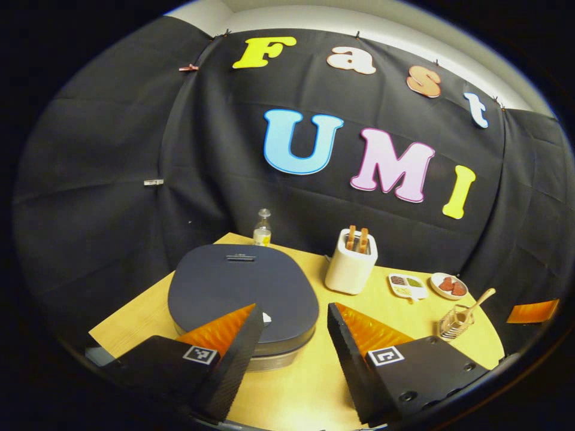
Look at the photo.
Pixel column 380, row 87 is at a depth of 0.612 m.
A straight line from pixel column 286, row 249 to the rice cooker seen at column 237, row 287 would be 0.544 m long.
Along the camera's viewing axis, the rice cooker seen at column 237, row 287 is 0.275 m out.
